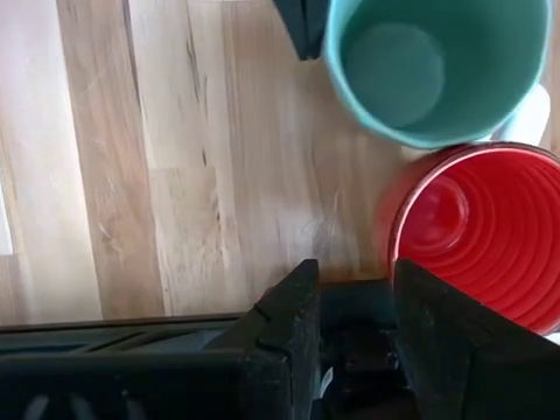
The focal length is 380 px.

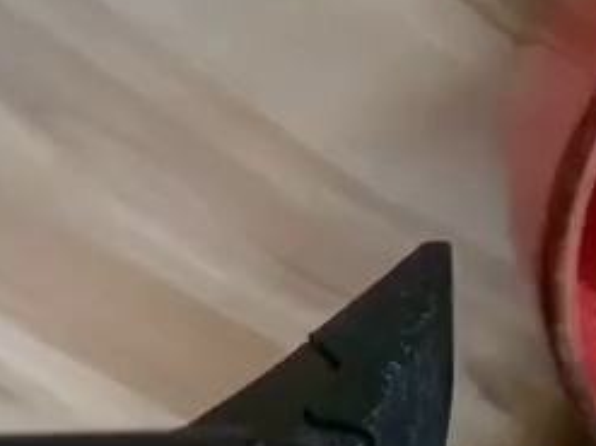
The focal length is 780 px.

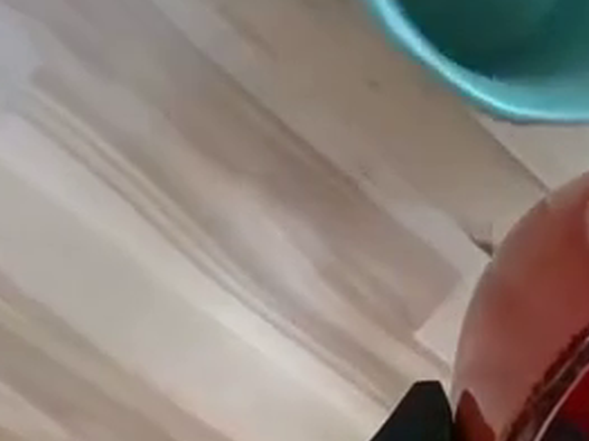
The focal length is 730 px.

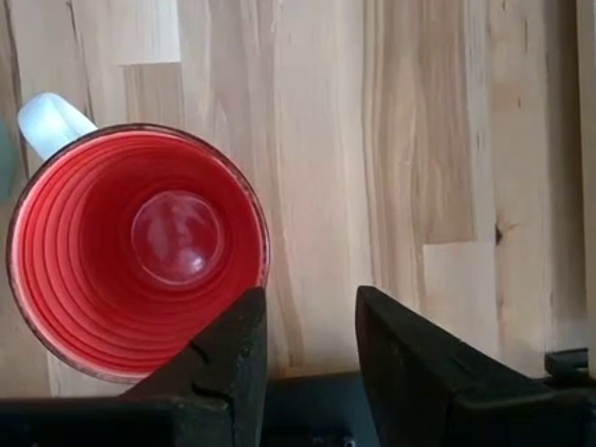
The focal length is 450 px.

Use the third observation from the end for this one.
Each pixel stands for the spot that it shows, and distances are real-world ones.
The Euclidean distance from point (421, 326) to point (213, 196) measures 0.131 metres.
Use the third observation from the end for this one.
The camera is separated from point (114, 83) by 0.197 metres.
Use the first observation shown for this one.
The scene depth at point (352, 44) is 0.231 metres.
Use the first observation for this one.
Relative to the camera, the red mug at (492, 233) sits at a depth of 0.212 metres.
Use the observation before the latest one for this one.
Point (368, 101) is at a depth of 0.273 metres.
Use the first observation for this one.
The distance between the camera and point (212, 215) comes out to 0.256 metres.
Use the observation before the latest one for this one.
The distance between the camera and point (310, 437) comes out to 0.301 metres.
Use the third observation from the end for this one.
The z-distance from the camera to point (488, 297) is 0.204 metres.
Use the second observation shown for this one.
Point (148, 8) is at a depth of 0.190 metres.
